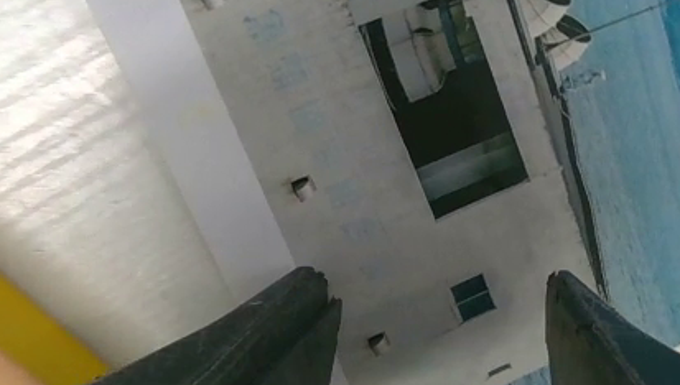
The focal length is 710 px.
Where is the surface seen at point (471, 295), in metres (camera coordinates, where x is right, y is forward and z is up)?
(0.029, 0.155, -0.023)

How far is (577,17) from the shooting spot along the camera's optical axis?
14.3 centimetres

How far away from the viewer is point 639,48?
0.480 feet

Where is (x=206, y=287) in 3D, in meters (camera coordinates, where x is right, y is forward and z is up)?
(-0.026, 0.150, -0.019)

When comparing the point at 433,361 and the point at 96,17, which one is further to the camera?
the point at 433,361

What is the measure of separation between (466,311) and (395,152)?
0.131 ft

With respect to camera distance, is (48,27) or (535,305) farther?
(535,305)

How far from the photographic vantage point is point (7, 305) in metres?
0.143

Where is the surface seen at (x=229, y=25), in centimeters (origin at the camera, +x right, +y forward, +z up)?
(-2.0, 13.7, 3.1)

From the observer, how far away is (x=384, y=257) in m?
0.151

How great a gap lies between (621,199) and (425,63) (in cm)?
5.5

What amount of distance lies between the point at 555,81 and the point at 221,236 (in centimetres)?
7.5

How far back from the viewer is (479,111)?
145 mm

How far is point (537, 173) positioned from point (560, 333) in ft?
0.133

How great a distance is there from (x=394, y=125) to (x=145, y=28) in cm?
4.9

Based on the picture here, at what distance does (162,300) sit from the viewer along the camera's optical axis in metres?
0.150

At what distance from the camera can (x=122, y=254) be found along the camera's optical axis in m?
0.147

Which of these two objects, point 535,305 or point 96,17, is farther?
point 535,305

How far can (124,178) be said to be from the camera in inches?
5.65

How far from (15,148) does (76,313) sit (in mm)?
34

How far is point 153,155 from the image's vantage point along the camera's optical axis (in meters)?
0.143
